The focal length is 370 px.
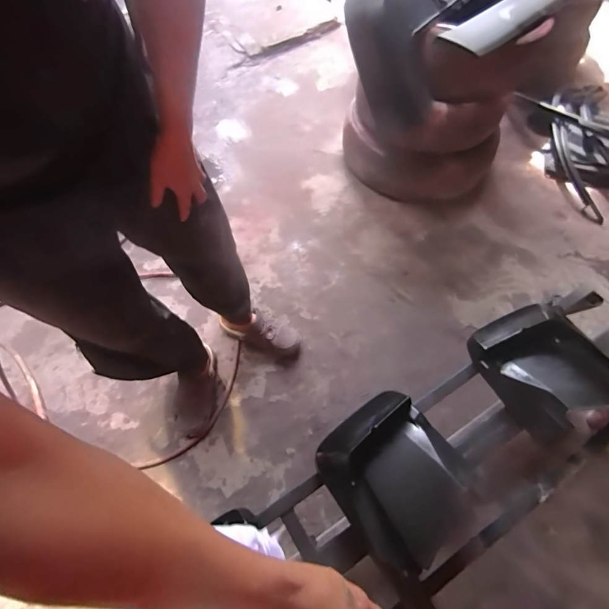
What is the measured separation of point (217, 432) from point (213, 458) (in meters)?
0.068

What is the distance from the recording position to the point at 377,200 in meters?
1.447

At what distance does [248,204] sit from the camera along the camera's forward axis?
1427 millimetres

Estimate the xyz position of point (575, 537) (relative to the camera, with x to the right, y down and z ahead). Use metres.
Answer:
(0.698, 0.601, 0.954)

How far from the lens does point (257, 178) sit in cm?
150.4

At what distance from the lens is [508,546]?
3.080 feet

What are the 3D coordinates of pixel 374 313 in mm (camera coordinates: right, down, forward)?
(233, 30, 1240)

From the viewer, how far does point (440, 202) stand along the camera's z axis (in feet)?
4.696

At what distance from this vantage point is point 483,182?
1458 mm

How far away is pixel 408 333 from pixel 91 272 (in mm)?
907

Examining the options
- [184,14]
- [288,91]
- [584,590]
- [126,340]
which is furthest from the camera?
[288,91]

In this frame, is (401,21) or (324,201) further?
(324,201)

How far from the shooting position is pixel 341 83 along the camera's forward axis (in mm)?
1800

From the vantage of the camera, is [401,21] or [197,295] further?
[401,21]

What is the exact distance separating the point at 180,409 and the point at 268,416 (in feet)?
0.838

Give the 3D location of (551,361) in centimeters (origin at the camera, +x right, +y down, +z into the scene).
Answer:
(49.7, 11.4, 74.6)

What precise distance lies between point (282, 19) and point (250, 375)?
1915 millimetres

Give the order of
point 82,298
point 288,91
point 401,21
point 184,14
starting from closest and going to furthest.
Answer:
point 184,14, point 82,298, point 401,21, point 288,91

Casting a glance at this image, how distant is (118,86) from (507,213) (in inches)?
55.72

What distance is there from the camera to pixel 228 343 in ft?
3.887

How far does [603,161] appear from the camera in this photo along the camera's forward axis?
145.0 cm

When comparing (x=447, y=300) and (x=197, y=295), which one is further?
(x=447, y=300)

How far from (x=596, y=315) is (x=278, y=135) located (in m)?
1.410
